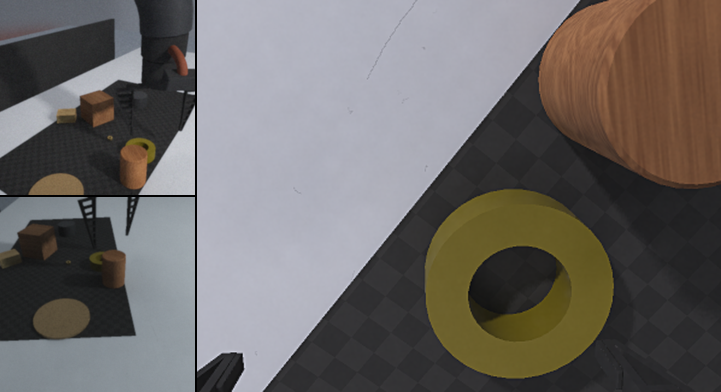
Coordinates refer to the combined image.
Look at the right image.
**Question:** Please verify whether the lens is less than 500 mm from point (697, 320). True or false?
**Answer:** true

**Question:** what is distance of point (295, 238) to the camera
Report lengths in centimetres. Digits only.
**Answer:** 18

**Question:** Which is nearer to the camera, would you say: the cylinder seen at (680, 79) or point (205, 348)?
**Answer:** cylinder seen at (680, 79)

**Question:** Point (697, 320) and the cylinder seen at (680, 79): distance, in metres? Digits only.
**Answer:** 0.11

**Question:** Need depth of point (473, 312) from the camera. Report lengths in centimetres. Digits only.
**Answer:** 17

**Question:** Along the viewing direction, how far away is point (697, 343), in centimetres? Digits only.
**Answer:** 20

